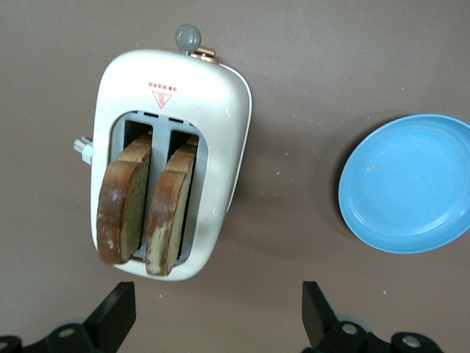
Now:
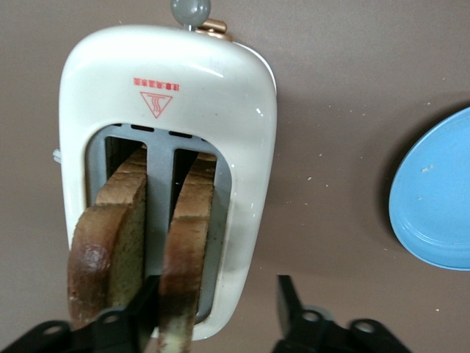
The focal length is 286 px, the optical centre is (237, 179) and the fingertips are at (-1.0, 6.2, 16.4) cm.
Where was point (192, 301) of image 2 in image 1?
[169, 219]
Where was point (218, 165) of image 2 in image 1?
[199, 142]
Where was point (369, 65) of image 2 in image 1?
[323, 86]
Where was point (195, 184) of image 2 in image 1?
[182, 154]
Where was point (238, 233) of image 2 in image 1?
[211, 192]
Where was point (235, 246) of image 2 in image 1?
[208, 202]
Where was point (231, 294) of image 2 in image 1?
[205, 242]
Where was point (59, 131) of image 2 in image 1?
[95, 116]
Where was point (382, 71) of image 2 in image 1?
[332, 91]
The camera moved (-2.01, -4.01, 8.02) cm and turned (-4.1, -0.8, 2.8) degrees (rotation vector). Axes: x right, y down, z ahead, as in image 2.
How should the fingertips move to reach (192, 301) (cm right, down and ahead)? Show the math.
Same point in image 1: (169, 219)
Lens distortion: small
Corrected for the turn = (169, 219) rotated by (4.1, 0.8, -2.8) degrees = (175, 201)
Shift in y = 201 - 301 = -100 px
Pixels from centre = 201 - 179 = 22 px
Depth = (focal length * move down - pixels from centre * move ahead) / shift = (286 * (-4.01) - 22 * 8.02) / (-100) = (-1146.86 - 176.44) / (-100) = -1323.3 / (-100) = 13.2 cm
Right of the camera = (x - centre x) * depth / focal length = (192 - 237) * 13.2 / 286 = -2.1 cm
Down from the camera = (y - centre y) * depth / focal length = (301 - 179) * 13.2 / 286 = 5.6 cm
From the fingertips = (right, down, depth) - fingertips = (-2.1, 5.6, 13.2) - (-1.0, 6.2, 16.4) = (-1.1, -0.6, -3.2) cm
Would closing now pinch that exact spot? maybe
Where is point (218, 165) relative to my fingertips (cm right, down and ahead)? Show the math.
Same point in image 1: (199, 142)
Lens distortion: small
Corrected for the turn = (199, 142) rotated by (4.1, 0.8, -2.8) degrees = (200, 123)
Shift in y = 123 - 165 = -42 px
Pixels from centre = 123 - 179 = -56 px
Depth = (focal length * move down - pixels from centre * move ahead) / shift = (286 * (-4.01) - (-56) * 8.02) / (-42) = (-1146.86 - (-449.12)) / (-42) = -697.74 / (-42) = 16.6 cm
Right of the camera = (x - centre x) * depth / focal length = (218 - 237) * 16.6 / 286 = -1.1 cm
Down from the camera = (y - centre y) * depth / focal length = (165 - 179) * 16.6 / 286 = -0.8 cm
From the fingertips = (right, down, depth) - fingertips = (-1.1, -0.8, 16.6) - (-1.0, 6.2, 16.4) = (-0.1, -7.0, 0.2) cm
Would closing now pinch that exact spot? no
